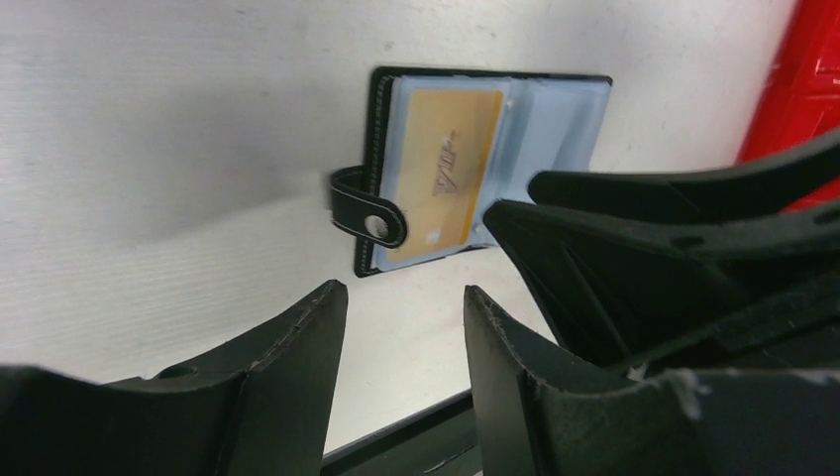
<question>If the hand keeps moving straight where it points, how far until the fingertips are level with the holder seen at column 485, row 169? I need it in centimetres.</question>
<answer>roughly 9.1 cm</answer>
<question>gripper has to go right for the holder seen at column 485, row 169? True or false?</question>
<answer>true</answer>
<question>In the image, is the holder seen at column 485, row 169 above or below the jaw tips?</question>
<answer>above</answer>
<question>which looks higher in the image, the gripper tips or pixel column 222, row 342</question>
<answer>the gripper tips</answer>
